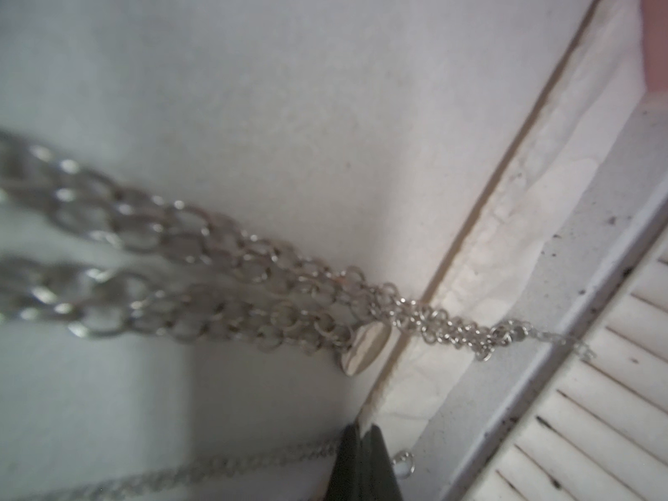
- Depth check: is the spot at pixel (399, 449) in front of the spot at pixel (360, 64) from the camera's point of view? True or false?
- False
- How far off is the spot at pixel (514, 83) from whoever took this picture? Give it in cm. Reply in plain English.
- Maybe 6.6 cm.
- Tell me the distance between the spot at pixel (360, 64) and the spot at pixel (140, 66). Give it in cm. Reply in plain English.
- Roughly 3.2 cm in a straight line.
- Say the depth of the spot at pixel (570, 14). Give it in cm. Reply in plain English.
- I'd say 6.6 cm.
